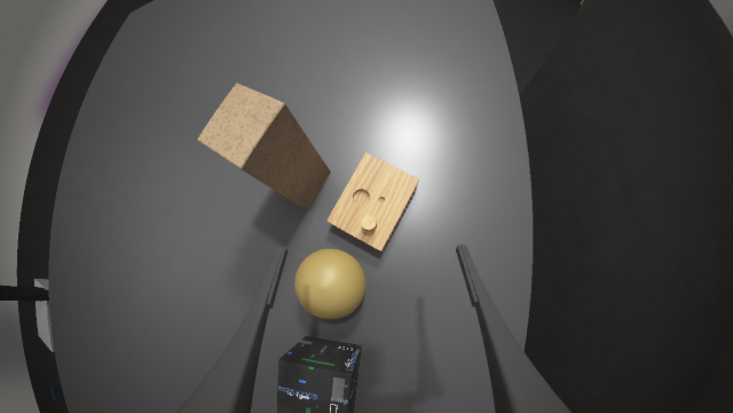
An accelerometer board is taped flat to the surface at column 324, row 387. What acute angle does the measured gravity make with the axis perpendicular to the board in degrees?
0°
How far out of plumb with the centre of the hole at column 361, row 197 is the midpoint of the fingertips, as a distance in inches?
2.2 inches
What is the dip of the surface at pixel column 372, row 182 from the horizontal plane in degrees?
0°
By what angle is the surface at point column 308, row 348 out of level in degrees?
90°
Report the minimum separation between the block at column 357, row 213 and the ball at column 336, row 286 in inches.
0.7 inches
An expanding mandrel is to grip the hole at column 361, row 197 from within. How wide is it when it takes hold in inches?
0.7 inches
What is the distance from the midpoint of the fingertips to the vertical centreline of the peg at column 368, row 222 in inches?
1.1 inches
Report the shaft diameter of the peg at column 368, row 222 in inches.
0.5 inches
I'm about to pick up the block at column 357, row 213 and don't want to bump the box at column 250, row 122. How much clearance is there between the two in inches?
1.2 inches
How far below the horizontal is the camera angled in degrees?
78°
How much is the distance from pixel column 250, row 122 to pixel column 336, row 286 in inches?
5.6 inches
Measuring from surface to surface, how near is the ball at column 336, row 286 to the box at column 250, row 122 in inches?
2.0 inches
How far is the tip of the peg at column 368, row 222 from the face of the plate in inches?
0.6 inches
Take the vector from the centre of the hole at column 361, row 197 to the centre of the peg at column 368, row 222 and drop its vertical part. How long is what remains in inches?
1.1 inches
